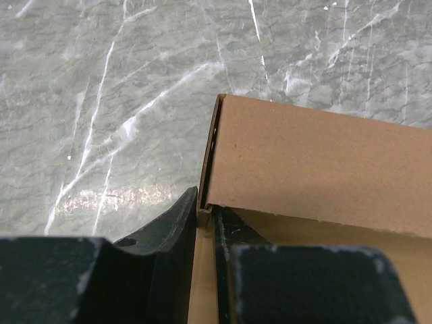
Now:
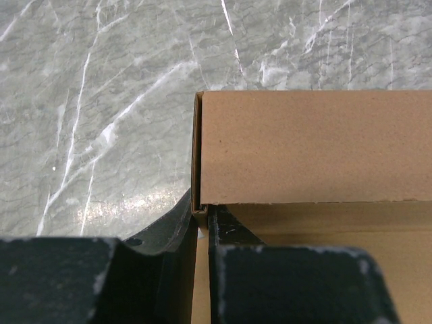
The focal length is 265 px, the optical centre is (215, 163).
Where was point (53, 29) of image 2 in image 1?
[76, 12]
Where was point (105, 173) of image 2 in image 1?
[123, 168]
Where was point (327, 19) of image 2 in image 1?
[350, 37]
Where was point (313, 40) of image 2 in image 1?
[336, 56]
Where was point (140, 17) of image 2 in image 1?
[168, 11]
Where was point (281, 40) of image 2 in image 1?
[306, 52]
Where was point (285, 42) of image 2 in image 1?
[310, 54]
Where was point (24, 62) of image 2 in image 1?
[43, 42]
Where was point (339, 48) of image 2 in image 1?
[360, 66]
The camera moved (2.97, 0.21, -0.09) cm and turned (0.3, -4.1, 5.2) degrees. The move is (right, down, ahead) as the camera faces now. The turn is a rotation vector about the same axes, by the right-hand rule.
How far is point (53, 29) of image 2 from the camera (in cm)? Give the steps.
Same point in image 1: (76, 12)
Lens distortion: small
Without the rotation = (76, 12) rotated by (-0.3, 4.1, -5.2) degrees = (87, 31)
Parallax in x = 87 − 53 = 34 px
Pixels from centre = 87 − 215 = -128 px
Depth = (focal length × move right − pixels from centre × move ahead) ÷ parallax = (265 × 2.97 − (-128) × (-0.09)) ÷ 34 = (787.05 − 11.52) ÷ 34 = 775.53 ÷ 34 = 22.8 cm
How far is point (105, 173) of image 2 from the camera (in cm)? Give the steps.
Same point in image 1: (123, 168)
Lens distortion: small
Without the rotation = (123, 168) rotated by (-0.3, 4.1, -5.2) degrees = (145, 177)
Parallax in x = 145 − 105 = 40 px
Pixels from centre = 145 − 215 = -70 px
Depth = (focal length × move right − pixels from centre × move ahead) ÷ parallax = (265 × 2.97 − (-70) × (-0.09)) ÷ 40 = (787.05 − 6.3) ÷ 40 = 780.75 ÷ 40 = 19.5 cm
